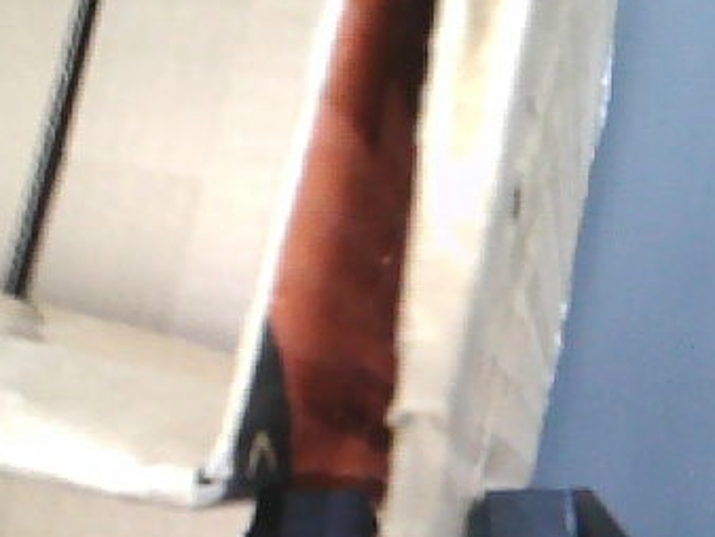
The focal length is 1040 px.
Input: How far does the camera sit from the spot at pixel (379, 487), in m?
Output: 0.10 m
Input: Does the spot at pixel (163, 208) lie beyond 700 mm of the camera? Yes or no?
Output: No
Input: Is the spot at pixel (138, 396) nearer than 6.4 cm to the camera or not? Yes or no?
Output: No
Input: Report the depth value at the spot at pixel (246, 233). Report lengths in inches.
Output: 12 in
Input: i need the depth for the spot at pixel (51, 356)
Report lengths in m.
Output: 0.18 m
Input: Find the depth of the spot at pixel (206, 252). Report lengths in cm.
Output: 31 cm
